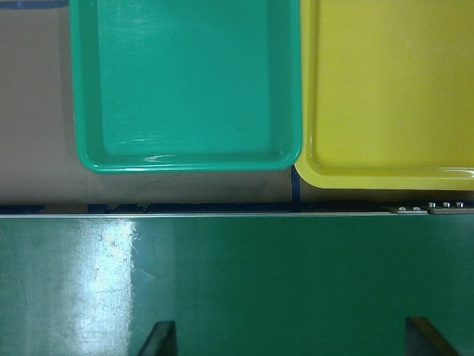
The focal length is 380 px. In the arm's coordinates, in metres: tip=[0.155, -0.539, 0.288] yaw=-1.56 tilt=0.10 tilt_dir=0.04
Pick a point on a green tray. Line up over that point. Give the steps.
Green tray: pixel (188, 84)
Spot straight below the gripper: (274, 247)
Offset right in the image ≈ -0.093 m
Offset up in the image ≈ 0.180 m
Image right, in the arm's axes = (cos(yaw), sin(yaw)) = (cos(-1.56), sin(-1.56)) = (0.011, -1.000)
Image up, in the arm's axes = (-sin(yaw), cos(yaw)) = (1.000, 0.011)
Move = offset right · image right + offset up · image up = -0.093 · (0.011, -1.000) + 0.180 · (1.000, 0.011) = (0.179, 0.095) m
Goal = tip + move = (0.155, -0.539) + (0.179, 0.095) = (0.334, -0.444) m
Length of the move = √(0.179² + 0.095²) = 0.203 m
Lined up before the move (within 0.02 m)? 0.203 ≥ 0.02, so no
